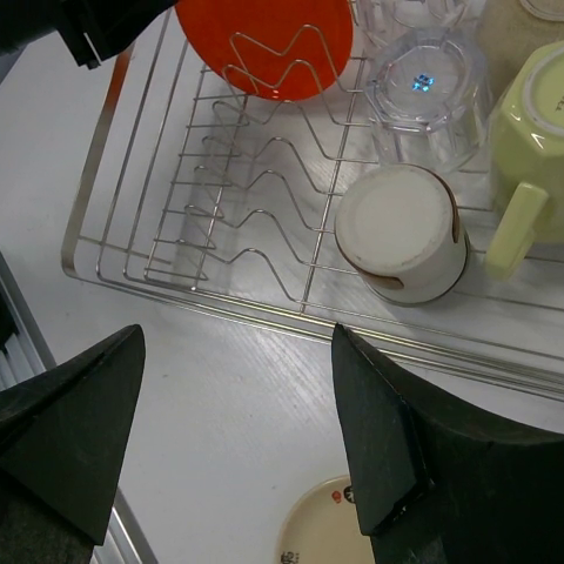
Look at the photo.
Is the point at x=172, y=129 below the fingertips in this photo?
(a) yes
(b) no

(b)

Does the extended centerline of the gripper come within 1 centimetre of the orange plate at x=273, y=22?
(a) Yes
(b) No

(b)

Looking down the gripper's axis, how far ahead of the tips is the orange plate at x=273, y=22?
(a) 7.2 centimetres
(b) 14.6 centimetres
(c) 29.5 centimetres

(c)

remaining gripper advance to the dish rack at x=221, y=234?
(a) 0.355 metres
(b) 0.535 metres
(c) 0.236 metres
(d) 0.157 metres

(c)

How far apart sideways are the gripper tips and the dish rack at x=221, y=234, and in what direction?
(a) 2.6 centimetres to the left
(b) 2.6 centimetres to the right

(a)

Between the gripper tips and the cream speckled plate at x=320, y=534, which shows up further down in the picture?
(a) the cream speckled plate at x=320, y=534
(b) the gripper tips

(a)

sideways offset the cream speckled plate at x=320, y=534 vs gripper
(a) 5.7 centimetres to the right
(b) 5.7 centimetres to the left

(a)

